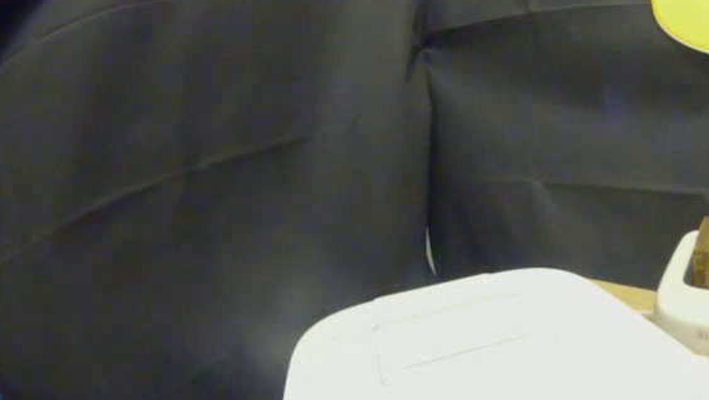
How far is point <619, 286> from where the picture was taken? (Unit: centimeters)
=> 55.5
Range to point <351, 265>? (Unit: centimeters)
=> 89.7
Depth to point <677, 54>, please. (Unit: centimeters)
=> 46.0
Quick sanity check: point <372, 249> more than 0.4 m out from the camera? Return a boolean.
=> true
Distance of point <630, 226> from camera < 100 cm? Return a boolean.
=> true
